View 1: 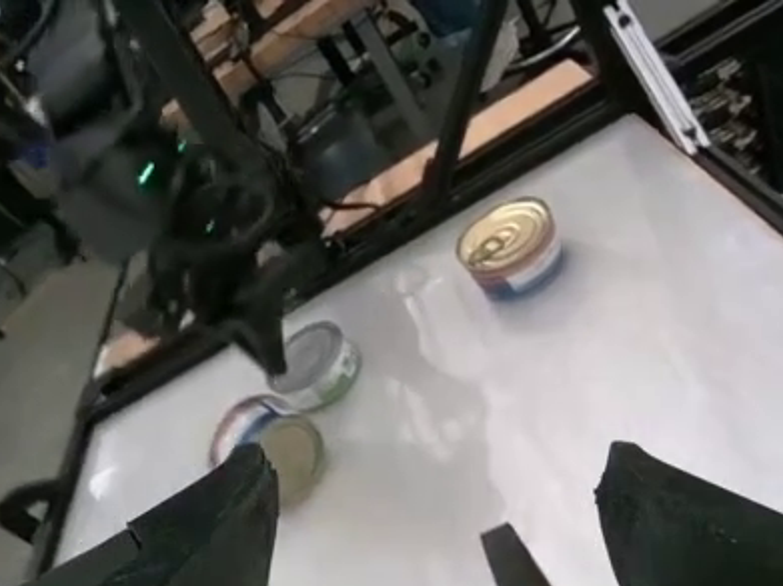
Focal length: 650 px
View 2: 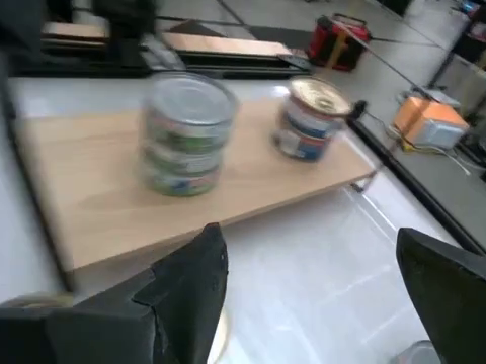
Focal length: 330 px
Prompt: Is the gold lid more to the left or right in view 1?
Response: right

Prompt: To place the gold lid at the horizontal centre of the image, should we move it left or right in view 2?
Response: left

